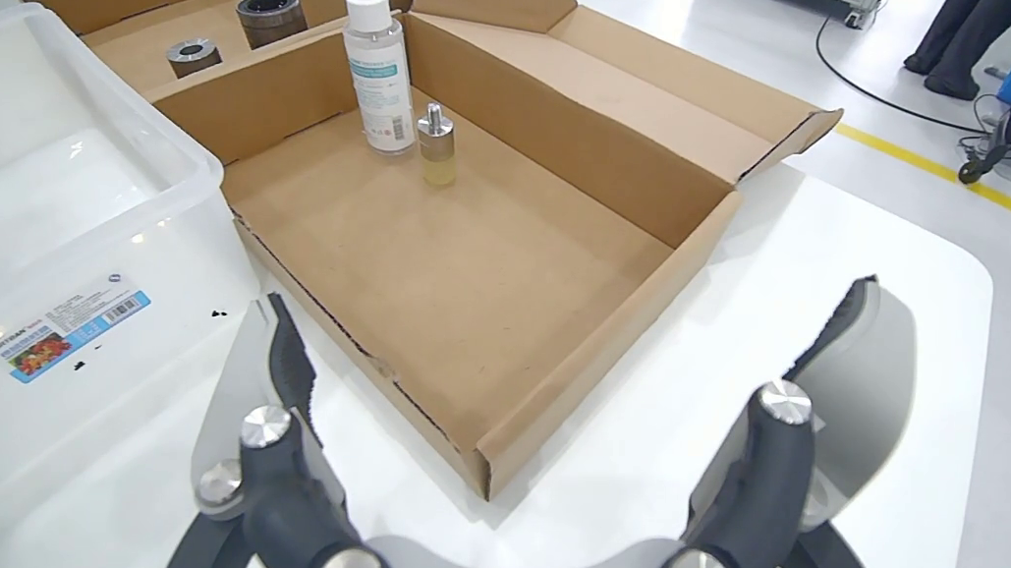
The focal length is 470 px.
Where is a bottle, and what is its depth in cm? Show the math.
Pixel: (376, 58)
Endpoints: (347, 55), (404, 47)
Span in pixels = √((404 - 347)² + (55 - 47)²) = 58 px
True span ≈ 3.9 cm
Depth = focal length × true span / span in pixels = 470 × 3.9 / 58 = 31.6 cm
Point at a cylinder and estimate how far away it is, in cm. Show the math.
Pixel: (273, 17)
Endpoints: (242, 26), (301, 4)
Span in pixels = √((301 - 242)² + (26 - 4)²) = 63 px
True span ≈ 5.1 cm
Depth = focal length × true span / span in pixels = 470 × 5.1 / 63 = 38.0 cm
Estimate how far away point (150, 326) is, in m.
0.231
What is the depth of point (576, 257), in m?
0.325
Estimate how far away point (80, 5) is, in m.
0.454
